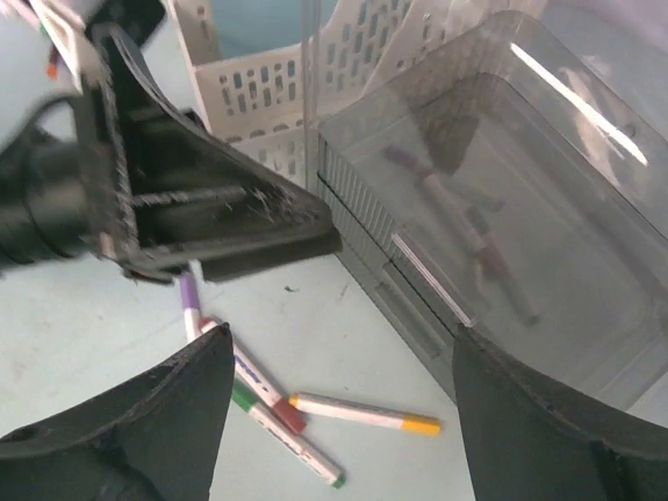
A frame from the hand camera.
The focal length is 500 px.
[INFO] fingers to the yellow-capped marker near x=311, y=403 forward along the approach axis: 9 cm
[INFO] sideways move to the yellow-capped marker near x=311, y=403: 3 cm left
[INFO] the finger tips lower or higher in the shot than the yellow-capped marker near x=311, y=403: higher
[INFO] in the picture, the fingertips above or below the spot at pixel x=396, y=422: above
